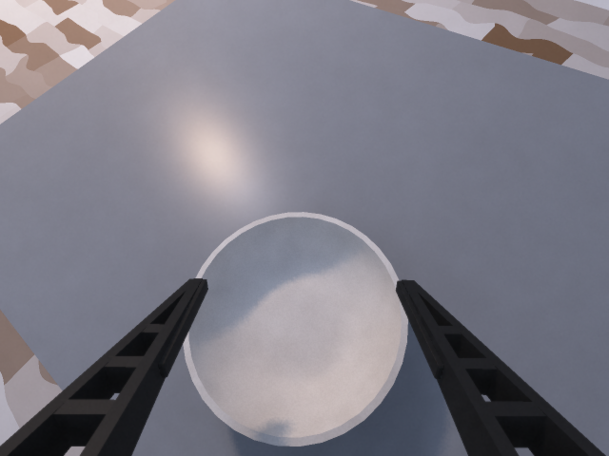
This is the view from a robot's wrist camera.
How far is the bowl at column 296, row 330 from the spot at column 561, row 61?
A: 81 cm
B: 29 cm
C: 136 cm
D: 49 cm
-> B
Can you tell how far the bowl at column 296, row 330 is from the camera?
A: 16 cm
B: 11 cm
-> A
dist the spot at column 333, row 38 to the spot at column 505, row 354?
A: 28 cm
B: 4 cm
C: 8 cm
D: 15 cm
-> A
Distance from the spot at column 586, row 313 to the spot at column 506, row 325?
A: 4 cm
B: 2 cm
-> A
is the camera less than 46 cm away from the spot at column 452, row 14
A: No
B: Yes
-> B
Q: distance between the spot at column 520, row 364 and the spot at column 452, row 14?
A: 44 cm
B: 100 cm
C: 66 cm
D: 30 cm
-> D
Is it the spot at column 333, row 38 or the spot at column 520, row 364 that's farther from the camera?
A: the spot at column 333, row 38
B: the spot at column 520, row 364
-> A
